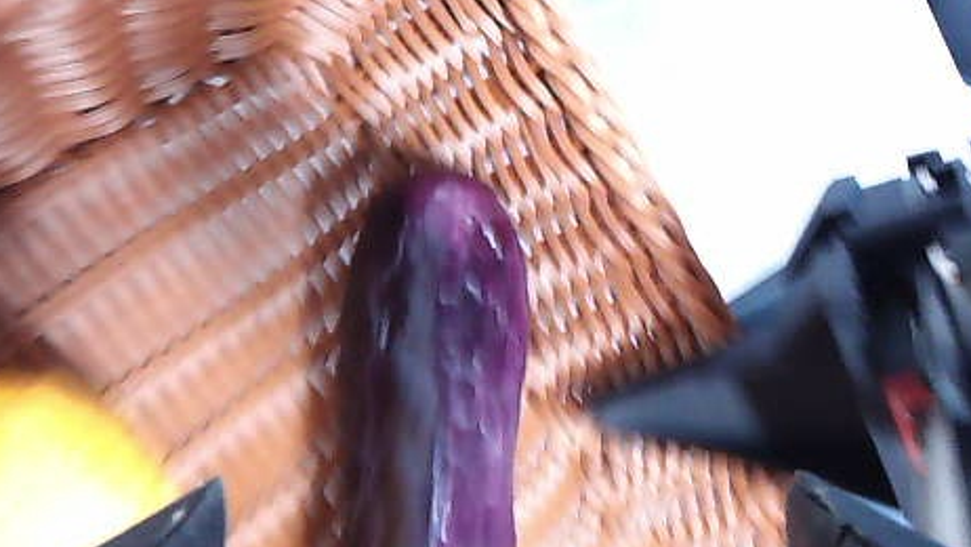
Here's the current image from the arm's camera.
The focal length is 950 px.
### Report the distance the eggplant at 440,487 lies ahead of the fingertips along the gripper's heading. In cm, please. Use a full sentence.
For the fingertips to be even with the eggplant at 440,487, the arm must advance 7.8 centimetres.

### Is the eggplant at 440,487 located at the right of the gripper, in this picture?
No

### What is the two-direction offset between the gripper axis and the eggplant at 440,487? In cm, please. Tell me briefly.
Move 1.6 centimetres to the left and 4.2 centimetres down.

